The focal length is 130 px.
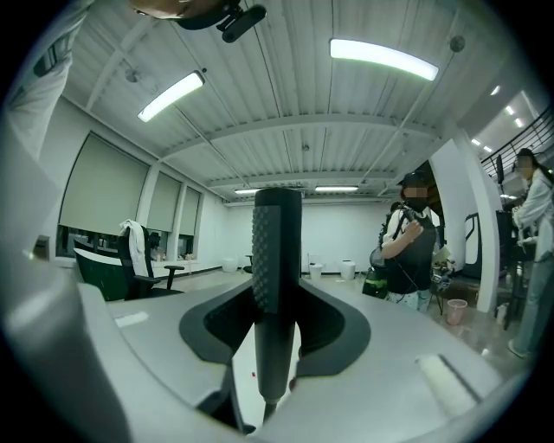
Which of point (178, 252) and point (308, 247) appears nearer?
point (178, 252)

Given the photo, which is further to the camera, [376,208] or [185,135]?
[376,208]

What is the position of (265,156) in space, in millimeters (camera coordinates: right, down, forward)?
(-266, -1329, 2715)

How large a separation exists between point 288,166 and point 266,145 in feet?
2.840

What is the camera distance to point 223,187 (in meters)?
4.091

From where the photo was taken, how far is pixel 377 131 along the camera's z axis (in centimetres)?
170.2

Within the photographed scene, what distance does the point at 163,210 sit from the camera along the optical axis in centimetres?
267.3

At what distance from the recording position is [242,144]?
2.354 m

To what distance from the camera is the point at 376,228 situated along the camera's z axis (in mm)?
3872

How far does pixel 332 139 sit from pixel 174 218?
4.165 meters

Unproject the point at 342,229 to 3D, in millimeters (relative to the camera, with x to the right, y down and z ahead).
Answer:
(2209, 445, 4178)

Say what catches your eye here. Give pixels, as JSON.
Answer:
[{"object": "textured handle", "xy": [274, 260]}]

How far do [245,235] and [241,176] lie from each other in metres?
2.306

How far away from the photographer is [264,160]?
2853 mm

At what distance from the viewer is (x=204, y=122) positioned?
5.630 feet

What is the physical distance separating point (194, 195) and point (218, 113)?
2.920 meters

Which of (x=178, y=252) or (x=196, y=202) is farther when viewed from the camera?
(x=196, y=202)

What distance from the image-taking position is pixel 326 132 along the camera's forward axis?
6.450ft
